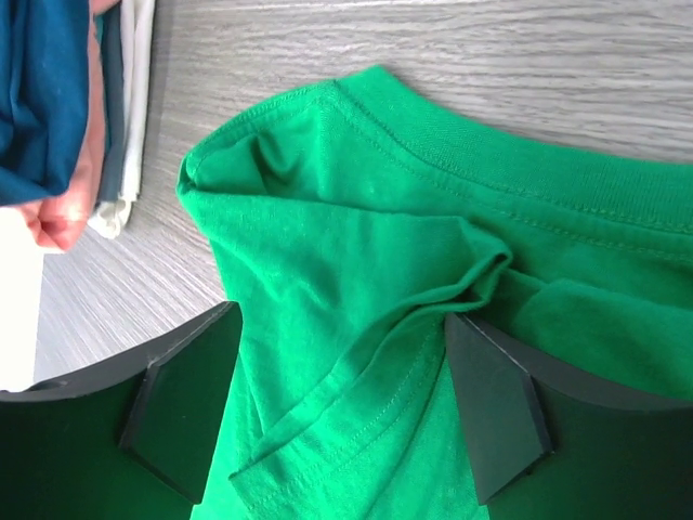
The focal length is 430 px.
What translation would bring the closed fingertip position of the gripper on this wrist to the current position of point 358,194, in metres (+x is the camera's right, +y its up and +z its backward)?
(0.007, 0.045, -0.025)

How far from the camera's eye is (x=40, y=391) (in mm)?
63

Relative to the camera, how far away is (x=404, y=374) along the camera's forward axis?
15.2 centimetres

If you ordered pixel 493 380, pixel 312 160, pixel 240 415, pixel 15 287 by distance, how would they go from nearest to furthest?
pixel 493 380
pixel 312 160
pixel 240 415
pixel 15 287

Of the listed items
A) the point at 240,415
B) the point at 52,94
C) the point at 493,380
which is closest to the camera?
the point at 493,380

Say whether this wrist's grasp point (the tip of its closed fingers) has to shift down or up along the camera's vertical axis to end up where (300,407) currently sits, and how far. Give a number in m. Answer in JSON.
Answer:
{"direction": "down", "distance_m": 0.044}

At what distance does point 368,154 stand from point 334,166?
0.02 m

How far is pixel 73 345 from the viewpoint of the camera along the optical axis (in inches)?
17.07

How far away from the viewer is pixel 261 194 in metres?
0.20

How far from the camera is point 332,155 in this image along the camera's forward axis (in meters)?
0.18

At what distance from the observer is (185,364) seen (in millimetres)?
99

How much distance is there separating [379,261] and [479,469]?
79 mm

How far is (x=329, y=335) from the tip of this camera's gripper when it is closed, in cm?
2.8

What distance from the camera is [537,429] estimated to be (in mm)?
75

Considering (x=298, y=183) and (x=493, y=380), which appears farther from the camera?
(x=298, y=183)

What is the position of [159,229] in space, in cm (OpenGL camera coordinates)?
(-13.4, 2.2, -30.0)

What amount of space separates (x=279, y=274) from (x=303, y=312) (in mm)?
20

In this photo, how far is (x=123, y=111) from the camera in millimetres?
293

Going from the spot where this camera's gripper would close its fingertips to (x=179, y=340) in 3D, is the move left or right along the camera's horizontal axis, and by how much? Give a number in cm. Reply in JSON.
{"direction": "left", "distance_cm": 3.8}

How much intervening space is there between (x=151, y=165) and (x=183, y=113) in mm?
56

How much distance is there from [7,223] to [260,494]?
0.803 ft

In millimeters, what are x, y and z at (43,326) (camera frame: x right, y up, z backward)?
(-371, -82, -512)

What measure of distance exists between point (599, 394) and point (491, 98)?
0.350 ft

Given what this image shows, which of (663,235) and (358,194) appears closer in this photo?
(663,235)

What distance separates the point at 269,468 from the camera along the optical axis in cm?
18.4

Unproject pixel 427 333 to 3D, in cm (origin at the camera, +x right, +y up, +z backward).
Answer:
(2.7, -2.6, -14.7)

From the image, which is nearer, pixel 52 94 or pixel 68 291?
pixel 52 94
